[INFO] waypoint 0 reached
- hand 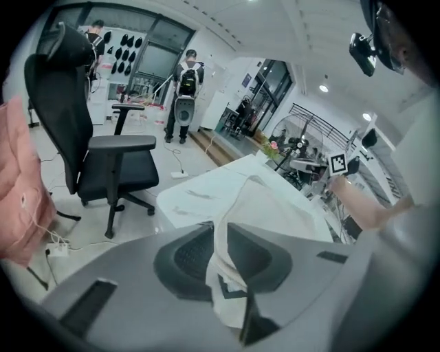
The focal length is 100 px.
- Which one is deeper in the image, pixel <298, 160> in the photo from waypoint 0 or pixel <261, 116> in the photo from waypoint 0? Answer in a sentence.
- Of pixel <261, 116> in the photo from waypoint 0 and pixel <298, 160> in the photo from waypoint 0, the more remote from the camera is pixel <261, 116> in the photo from waypoint 0.
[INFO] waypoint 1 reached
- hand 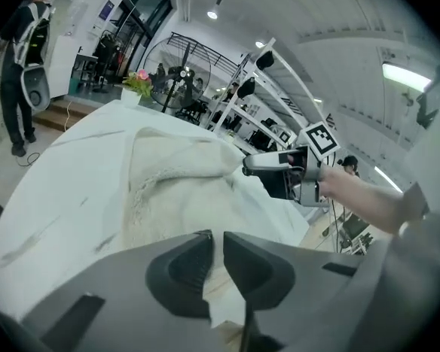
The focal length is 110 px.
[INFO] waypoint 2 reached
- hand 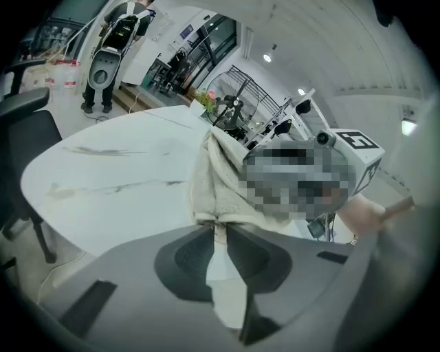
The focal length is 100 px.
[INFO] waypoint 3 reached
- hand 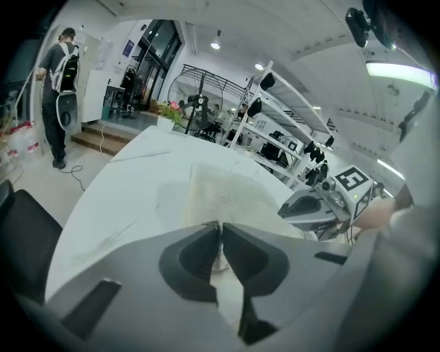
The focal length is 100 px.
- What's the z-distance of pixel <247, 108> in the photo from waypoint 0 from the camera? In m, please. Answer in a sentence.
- The range from the camera to pixel <247, 108> in the photo from waypoint 0 is 3.32 metres.
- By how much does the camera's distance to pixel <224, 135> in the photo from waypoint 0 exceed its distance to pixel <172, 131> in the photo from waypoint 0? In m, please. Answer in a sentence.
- The offset in depth of pixel <224, 135> in the photo from waypoint 0 relative to pixel <172, 131> in the photo from waypoint 0 is 1.27 metres.
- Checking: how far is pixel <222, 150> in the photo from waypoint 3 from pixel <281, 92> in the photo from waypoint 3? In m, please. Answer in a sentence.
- Measured point to point, pixel <222, 150> in the photo from waypoint 3 and pixel <281, 92> in the photo from waypoint 3 are 1.74 metres apart.
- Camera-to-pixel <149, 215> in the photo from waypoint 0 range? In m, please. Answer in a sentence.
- The range from the camera to pixel <149, 215> in the photo from waypoint 0 is 0.77 metres.
